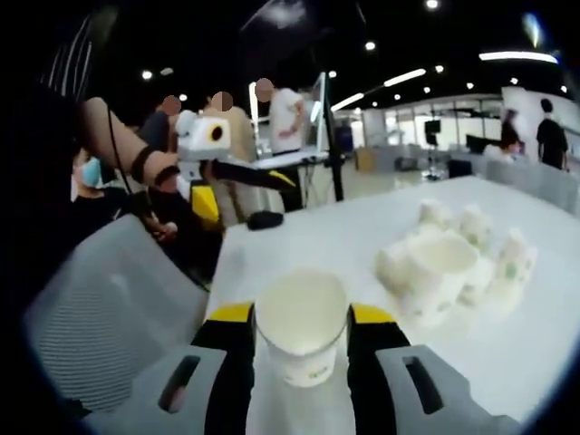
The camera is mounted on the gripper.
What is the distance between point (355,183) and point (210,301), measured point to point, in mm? ~4202mm.
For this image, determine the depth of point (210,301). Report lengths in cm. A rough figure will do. ~24cm.
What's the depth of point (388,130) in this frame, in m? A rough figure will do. ~4.50m.
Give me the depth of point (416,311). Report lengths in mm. ~149mm.
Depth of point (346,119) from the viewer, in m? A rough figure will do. ~4.96m.
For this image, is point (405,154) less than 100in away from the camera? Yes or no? No.
